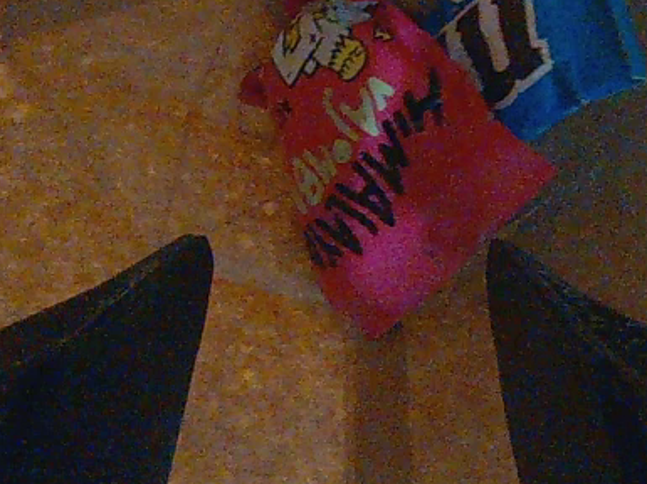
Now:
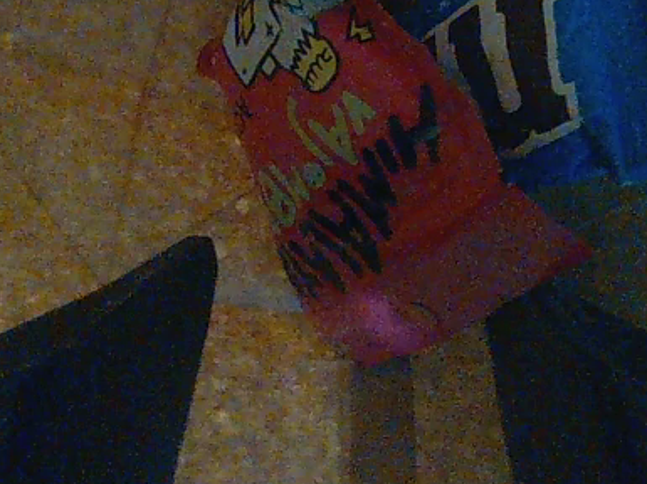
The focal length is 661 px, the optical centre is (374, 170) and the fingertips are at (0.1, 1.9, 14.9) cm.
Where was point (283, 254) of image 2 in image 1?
[309, 233]
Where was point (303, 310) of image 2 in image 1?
[317, 290]
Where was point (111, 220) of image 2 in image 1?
[162, 209]
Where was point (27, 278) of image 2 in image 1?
[93, 247]
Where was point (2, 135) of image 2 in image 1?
[78, 134]
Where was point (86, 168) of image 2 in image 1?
[144, 166]
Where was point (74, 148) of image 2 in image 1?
[135, 150]
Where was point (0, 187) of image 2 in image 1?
[74, 174]
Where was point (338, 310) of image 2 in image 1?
[351, 274]
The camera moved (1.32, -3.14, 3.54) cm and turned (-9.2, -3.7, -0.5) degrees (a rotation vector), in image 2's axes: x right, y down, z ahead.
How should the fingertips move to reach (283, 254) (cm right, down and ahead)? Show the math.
Same point in image 1: (309, 233)
Lens distortion: small
With the camera's turn undone = (309, 233) rotated by (9.2, 3.7, 0.5) degrees = (352, 126)
Disparity in y = 126 - 254 = -128 px
Pixels from centre = 126 - 170 = -44 px
Depth = (focal length · move down - pixels from centre · move ahead) / disparity = (661 · (-3.14) - (-44) · 3.54) / (-128) = (-2075.54 - (-155.76)) / (-128) = -1919.78 / (-128) = 15.0 cm
Right of the camera = (x - centre x) · depth / focal length = (283 - 374) · 15.0 / 661 = -2.1 cm
Down from the camera = (y - centre y) · depth / focal length = (254 - 170) · 15.0 / 661 = 1.9 cm
From the fingertips = (right, down, depth) - fingertips = (-2.1, 1.9, 15.0) - (0.1, 1.9, 14.9) = (-2.2, 0.0, 0.1) cm
If I closed now, would that point be between the fingertips? maybe
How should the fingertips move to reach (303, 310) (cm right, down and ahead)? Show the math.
Same point in image 1: (317, 290)
Lens distortion: small
With the camera's turn undone = (317, 290) rotated by (9.2, 3.7, 0.5) degrees = (360, 182)
Disparity in y = 182 - 310 = -128 px
Pixels from centre = 182 - 170 = 12 px
Depth = (focal length · move down - pixels from centre · move ahead) / disparity = (661 · (-3.14) - 12 · 3.54) / (-128) = (-2075.54 - 42.48) / (-128) = -2118.02 / (-128) = 16.5 cm
Right of the camera = (x - centre x) · depth / focal length = (303 - 374) · 16.5 / 661 = -1.8 cm
Down from the camera = (y - centre y) · depth / focal length = (310 - 170) · 16.5 / 661 = 3.5 cm
From the fingertips = (right, down, depth) - fingertips = (-1.8, 3.5, 16.5) - (0.1, 1.9, 14.9) = (-1.9, 1.6, 1.6) cm
If I closed now, would that point be between the fingertips? no
